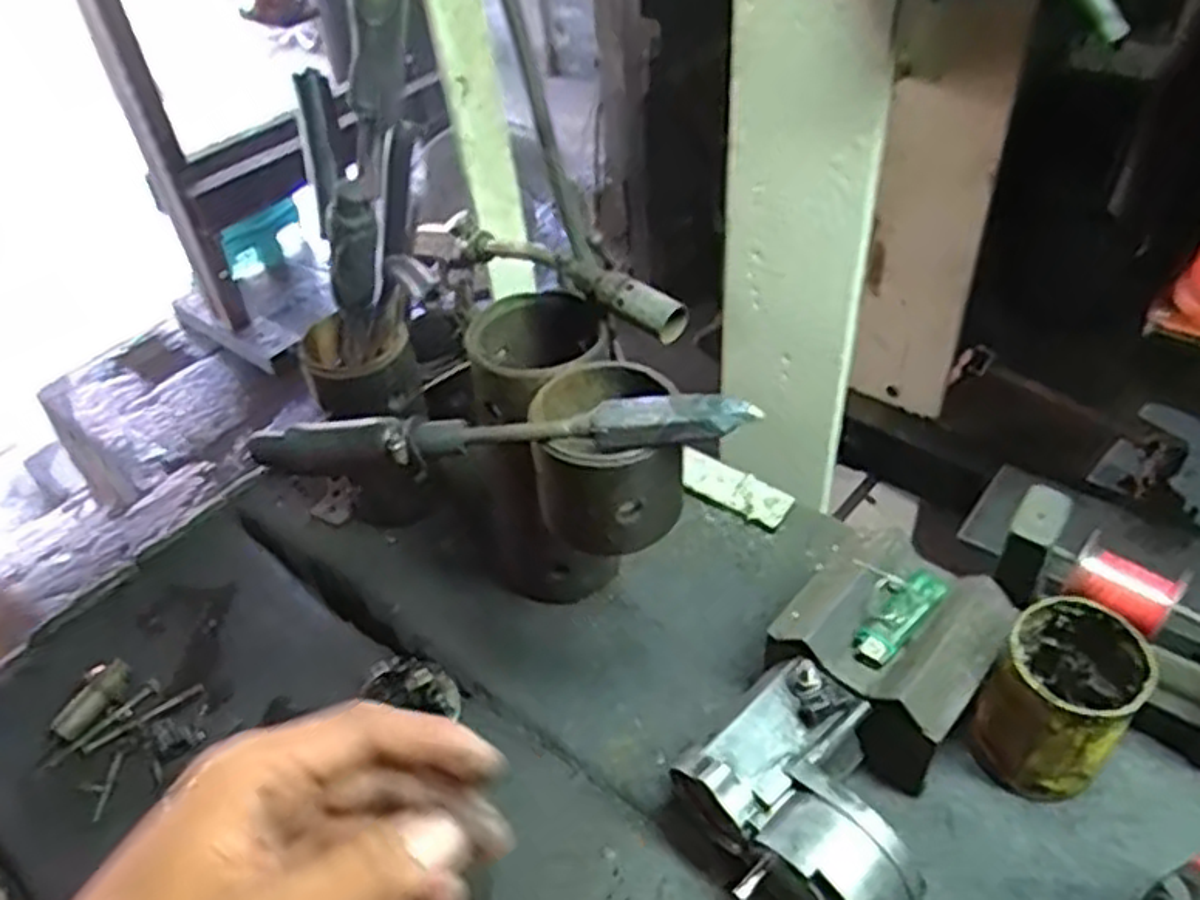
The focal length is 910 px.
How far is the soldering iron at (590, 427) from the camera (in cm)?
49.9
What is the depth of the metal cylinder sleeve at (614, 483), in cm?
54.0
